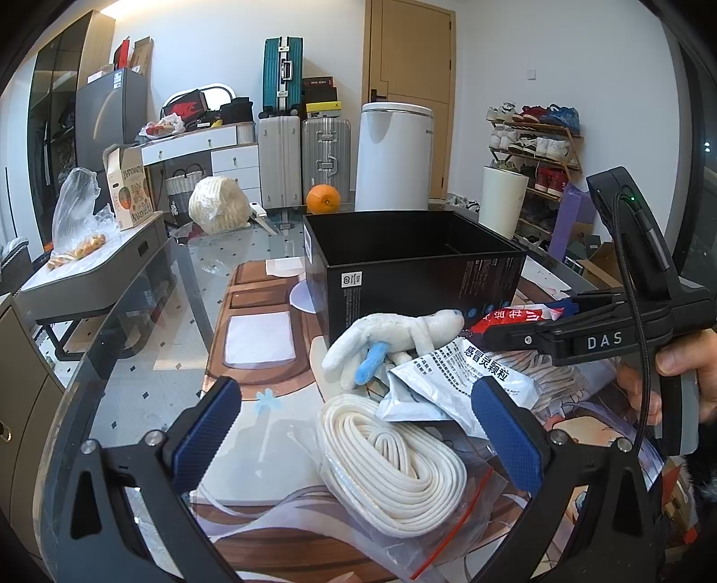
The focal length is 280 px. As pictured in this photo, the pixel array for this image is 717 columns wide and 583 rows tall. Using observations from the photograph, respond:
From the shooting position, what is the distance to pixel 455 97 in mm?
2033

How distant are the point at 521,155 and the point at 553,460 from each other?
6.042 feet

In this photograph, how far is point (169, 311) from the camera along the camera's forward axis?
24.3 centimetres

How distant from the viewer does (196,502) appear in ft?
0.315

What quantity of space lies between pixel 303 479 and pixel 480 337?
15.7 centimetres

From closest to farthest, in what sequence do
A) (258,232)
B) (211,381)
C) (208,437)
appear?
(208,437) < (211,381) < (258,232)

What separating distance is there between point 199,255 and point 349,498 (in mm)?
381

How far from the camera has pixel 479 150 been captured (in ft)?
6.542

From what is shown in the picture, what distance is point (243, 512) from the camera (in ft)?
0.322

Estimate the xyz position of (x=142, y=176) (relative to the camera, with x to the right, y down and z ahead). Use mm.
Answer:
(-916, -521, 822)

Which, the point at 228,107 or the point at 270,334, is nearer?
the point at 270,334

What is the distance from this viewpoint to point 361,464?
0.368 feet

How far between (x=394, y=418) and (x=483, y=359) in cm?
6.9

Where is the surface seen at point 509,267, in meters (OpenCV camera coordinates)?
(0.129, -0.026, 0.207)

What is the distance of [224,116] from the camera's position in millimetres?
1431

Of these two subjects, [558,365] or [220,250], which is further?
[220,250]

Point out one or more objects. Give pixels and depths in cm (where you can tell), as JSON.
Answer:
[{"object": "black box", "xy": [403, 278], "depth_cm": 17.9}, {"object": "coiled white rope", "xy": [395, 467]}, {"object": "red-and-white packet", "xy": [516, 316], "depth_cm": 17.8}, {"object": "white medicine sachet", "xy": [457, 381], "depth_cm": 15.0}, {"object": "white plush toy", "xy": [390, 341], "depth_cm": 16.3}]

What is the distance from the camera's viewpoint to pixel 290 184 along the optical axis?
1786 mm
